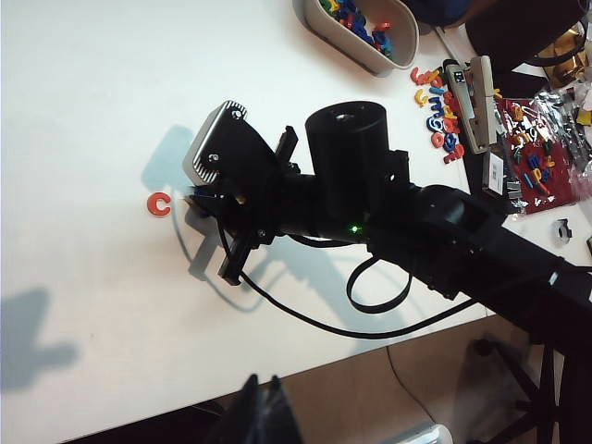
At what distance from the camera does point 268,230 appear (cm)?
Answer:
39.1
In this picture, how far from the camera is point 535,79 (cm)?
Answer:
89.5
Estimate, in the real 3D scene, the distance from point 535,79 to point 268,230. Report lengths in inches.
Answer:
31.2
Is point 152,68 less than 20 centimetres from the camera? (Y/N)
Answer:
N
